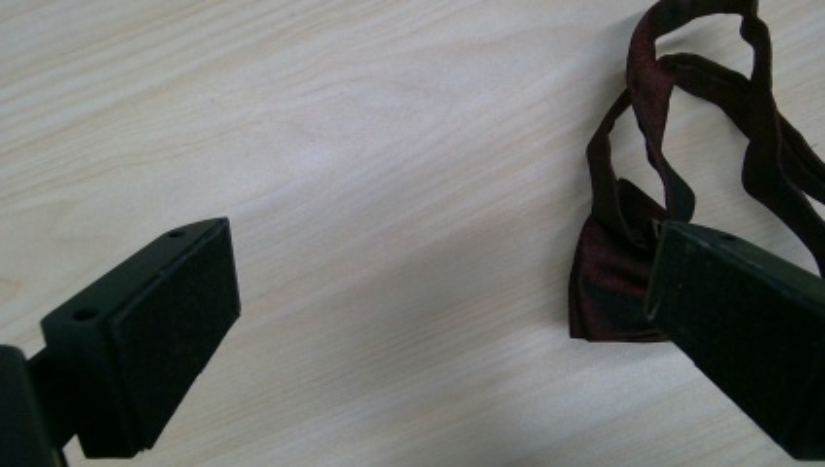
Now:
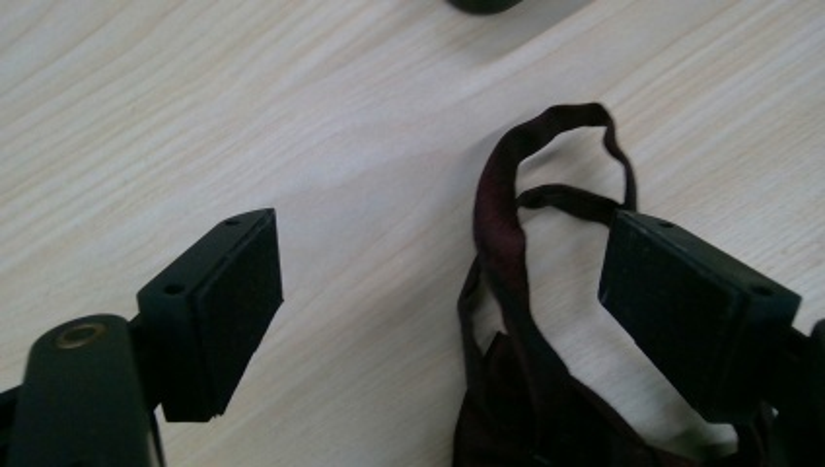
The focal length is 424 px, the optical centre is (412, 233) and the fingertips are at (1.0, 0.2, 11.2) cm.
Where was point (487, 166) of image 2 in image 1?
[632, 40]
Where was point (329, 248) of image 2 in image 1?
[472, 93]
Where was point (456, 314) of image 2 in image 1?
[580, 161]
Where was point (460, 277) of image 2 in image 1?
[588, 131]
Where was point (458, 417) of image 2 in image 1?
[577, 245]
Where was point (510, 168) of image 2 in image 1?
[649, 43]
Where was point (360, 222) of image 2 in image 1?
[503, 75]
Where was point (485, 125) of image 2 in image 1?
[625, 8]
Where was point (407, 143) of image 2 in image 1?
[554, 14]
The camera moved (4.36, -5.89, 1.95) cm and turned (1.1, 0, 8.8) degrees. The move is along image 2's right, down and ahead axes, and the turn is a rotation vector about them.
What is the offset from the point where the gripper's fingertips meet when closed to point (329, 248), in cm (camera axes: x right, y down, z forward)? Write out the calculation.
Same point in image 1: (472, 93)
Lens distortion: small
Without the rotation = (472, 93) rotated by (-1.1, 0, -8.8) degrees = (450, 94)
Shift in y = 94 − 248 = -154 px
Pixels from centre = 94 − 233 = -139 px
Depth = (focal length × move down − pixels from centre × move ahead) ÷ shift = (424 × (-5.89) − (-139) × 1.95) ÷ (-154) = (-2497.36 − (-271.05)) ÷ (-154) = -2226.31 ÷ (-154) = 14.5 cm
Right of the camera = (x − centre x) × depth ÷ focal length = (329 − 412) × 14.5 ÷ 424 = -2.8 cm
Down from the camera = (y − centre y) × depth ÷ focal length = (248 − 233) × 14.5 ÷ 424 = 0.5 cm
Offset = (right, down, depth) − fingertips = (-2.8, 0.5, 14.5) − (1.0, 0.2, 11.2) = (-3.8, 0.3, 3.3) cm
Is that point where the fingertips would close? no
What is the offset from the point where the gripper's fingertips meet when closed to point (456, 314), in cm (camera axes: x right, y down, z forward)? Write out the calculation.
Same point in image 1: (580, 161)
Lens distortion: small
Without the rotation = (580, 161) rotated by (-1.1, 0, -8.8) degrees = (567, 145)
Shift in y = 145 − 314 = -169 px
Pixels from centre = 145 − 233 = -88 px
Depth = (focal length × move down − pixels from centre × move ahead) ÷ shift = (424 × (-5.89) − (-88) × 1.95) ÷ (-169) = (-2497.36 − (-171.6)) ÷ (-169) = -2325.76 ÷ (-169) = 13.8 cm
Right of the camera = (x − centre x) × depth ÷ focal length = (456 − 412) × 13.8 ÷ 424 = 1.4 cm
Down from the camera = (y − centre y) × depth ÷ focal length = (314 − 233) × 13.8 ÷ 424 = 2.6 cm
Offset = (right, down, depth) − fingertips = (1.4, 2.6, 13.8) − (1.0, 0.2, 11.2) = (0.4, 2.4, 2.6) cm
Is that point where the fingertips would close? no
